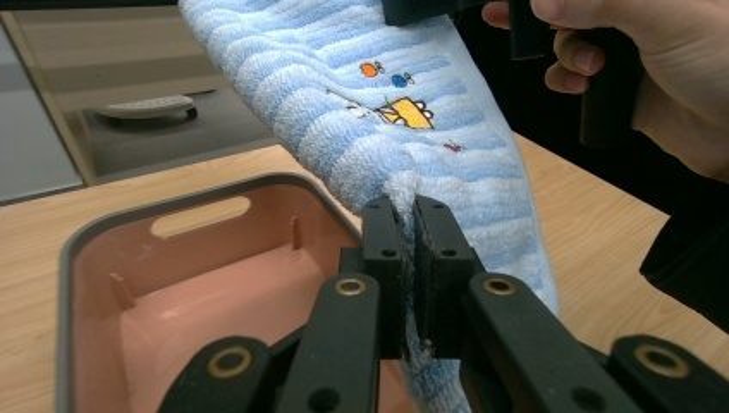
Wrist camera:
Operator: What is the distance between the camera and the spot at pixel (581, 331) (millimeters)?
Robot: The picture puts the spot at pixel (581, 331) at a depth of 338 mm.
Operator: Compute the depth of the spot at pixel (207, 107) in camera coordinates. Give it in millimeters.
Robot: Relative to the camera, the spot at pixel (207, 107) sits at a depth of 1918 mm.
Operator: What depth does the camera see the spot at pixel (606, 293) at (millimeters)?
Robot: From the viewpoint of this photo, the spot at pixel (606, 293) is 375 mm away.
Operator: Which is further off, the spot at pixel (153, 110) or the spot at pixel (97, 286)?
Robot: Comparing the spot at pixel (153, 110) with the spot at pixel (97, 286), the object at greater depth is the spot at pixel (153, 110).
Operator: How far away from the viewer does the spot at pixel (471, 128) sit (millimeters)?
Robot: Looking through the camera, the spot at pixel (471, 128) is about 176 mm away.
